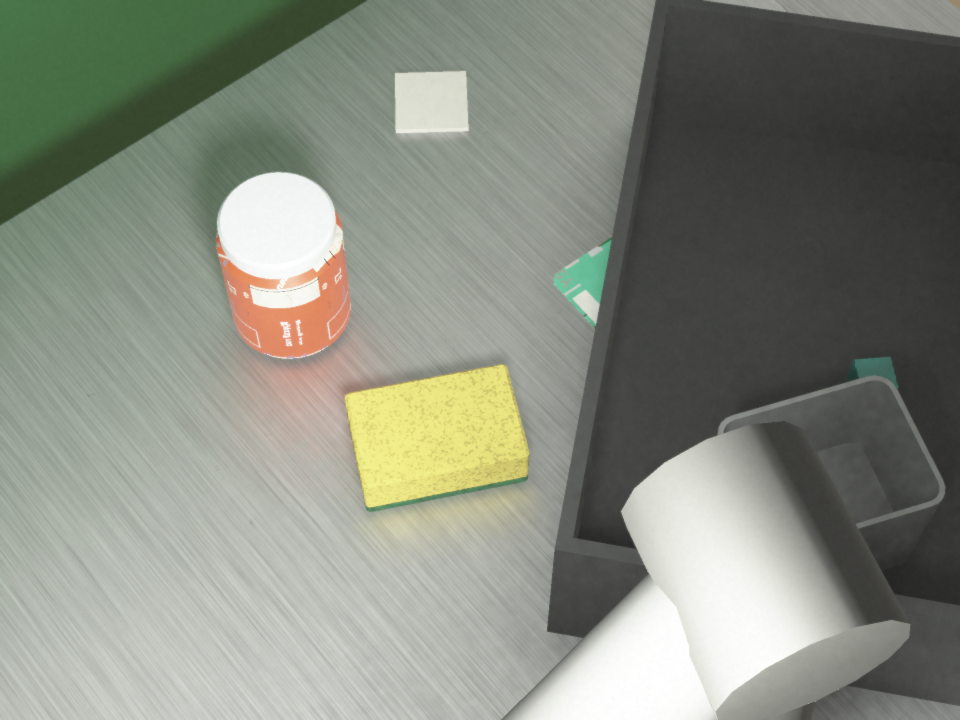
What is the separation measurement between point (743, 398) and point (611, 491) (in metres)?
0.11

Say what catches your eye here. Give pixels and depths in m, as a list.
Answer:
- tile (431, 102): 1.205 m

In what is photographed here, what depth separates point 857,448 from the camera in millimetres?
1064

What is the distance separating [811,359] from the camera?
1.10 m

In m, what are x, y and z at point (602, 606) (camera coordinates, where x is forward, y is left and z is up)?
(0.960, -0.069, -0.140)

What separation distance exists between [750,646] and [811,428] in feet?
1.84

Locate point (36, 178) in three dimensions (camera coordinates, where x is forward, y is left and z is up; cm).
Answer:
(133.2, 34.8, 14.3)

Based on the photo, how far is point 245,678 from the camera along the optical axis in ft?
3.26

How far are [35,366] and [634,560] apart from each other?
433 mm

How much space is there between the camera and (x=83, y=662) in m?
1.00

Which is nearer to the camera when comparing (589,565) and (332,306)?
(589,565)

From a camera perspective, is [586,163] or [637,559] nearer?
[637,559]

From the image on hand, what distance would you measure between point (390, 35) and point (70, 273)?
295 millimetres

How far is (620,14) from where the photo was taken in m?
1.25

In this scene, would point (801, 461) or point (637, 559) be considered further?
point (637, 559)

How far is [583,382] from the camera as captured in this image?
109.5 centimetres

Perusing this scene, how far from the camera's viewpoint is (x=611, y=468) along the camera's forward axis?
106.1 cm

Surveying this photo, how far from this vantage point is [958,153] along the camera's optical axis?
1.17m
